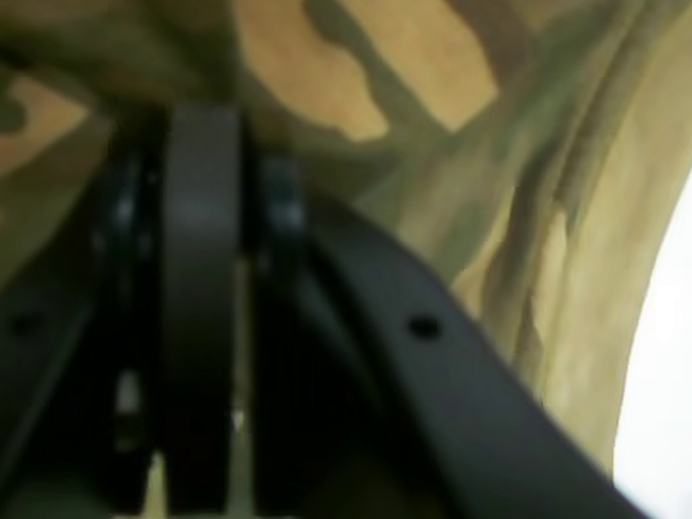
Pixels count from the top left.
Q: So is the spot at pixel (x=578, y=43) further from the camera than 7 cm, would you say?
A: Yes.
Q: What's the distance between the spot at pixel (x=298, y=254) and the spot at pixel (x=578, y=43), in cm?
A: 8.4 cm.
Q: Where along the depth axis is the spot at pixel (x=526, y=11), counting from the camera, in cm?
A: 15.2 cm.
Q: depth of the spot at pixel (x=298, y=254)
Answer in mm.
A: 92 mm.
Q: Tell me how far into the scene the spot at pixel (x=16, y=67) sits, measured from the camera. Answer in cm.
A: 17.3 cm.
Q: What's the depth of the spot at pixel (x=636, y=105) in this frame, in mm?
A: 164 mm.
